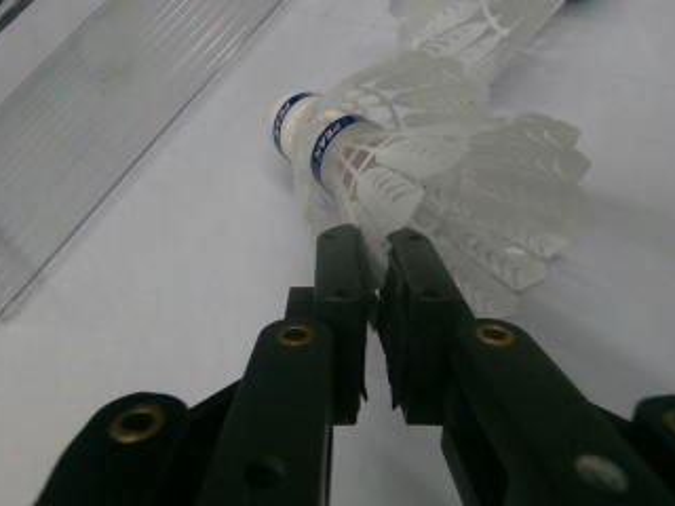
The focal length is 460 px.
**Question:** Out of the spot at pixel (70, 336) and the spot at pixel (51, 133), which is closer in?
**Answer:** The spot at pixel (70, 336).

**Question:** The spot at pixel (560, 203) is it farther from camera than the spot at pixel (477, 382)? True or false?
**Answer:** True.

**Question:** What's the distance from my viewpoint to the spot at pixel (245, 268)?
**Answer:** 16.3 centimetres.

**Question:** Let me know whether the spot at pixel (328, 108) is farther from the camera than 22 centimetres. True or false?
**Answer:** False.

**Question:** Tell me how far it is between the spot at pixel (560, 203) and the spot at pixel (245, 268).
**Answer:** 10.2 centimetres.

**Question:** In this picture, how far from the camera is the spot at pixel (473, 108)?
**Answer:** 13.5 centimetres.

